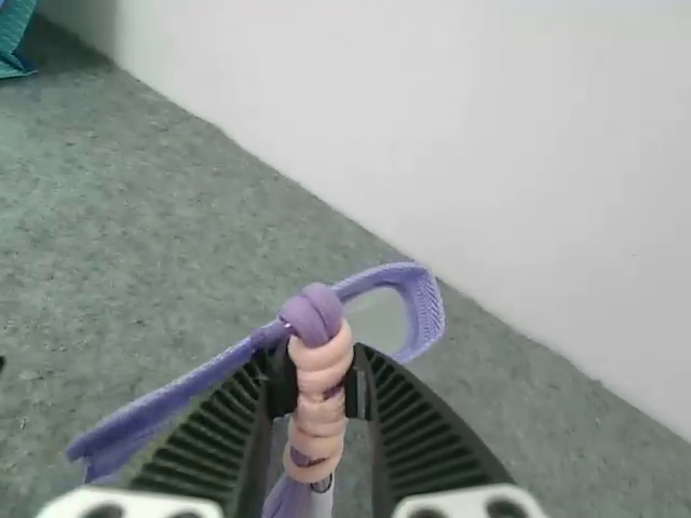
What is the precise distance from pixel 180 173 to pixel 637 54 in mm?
382

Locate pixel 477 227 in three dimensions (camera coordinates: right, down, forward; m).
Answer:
(0.112, -0.030, 0.451)

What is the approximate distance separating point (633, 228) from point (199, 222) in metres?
0.36

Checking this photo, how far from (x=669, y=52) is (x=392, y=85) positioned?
19.8 cm

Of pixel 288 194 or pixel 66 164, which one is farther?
pixel 288 194

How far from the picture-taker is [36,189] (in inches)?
15.46

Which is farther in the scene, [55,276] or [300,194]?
[300,194]

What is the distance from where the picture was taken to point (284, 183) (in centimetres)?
50.0

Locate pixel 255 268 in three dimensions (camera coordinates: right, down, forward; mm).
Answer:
(-87, 7, 418)

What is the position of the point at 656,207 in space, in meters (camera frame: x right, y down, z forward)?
(0.231, -0.040, 0.376)

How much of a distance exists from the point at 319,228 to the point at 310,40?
0.17 metres

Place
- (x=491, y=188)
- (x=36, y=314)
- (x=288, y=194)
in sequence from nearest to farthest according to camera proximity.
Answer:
(x=36, y=314), (x=491, y=188), (x=288, y=194)

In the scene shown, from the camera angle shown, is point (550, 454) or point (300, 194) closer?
point (550, 454)

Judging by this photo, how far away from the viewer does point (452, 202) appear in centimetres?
44.8

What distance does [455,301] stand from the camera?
18.73 inches

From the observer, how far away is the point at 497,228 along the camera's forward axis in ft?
1.46

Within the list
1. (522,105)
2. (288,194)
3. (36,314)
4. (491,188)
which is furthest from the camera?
(288,194)

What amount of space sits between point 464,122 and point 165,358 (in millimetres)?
294

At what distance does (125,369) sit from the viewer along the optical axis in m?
0.32

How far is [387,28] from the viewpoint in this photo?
1.269 feet

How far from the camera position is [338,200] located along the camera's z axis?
503mm

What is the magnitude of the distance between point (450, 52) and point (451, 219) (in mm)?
148

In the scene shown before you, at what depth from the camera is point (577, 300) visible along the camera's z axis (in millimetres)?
451
